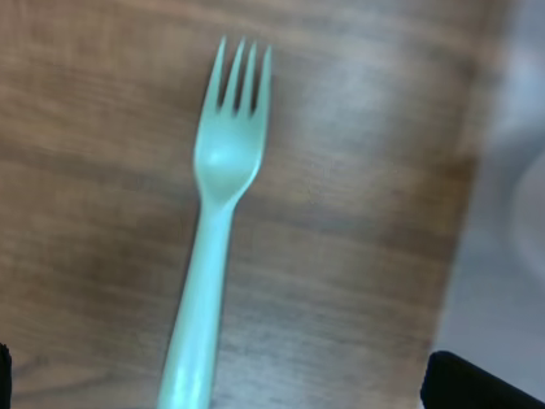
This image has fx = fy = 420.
Question: How would the gripper need to translate, in its own coordinates, for its tips to touch the green fork seen at (x=232, y=131) (m)? Round it.
Answer: 0.01 to the right, 0.03 up and 0.09 forward

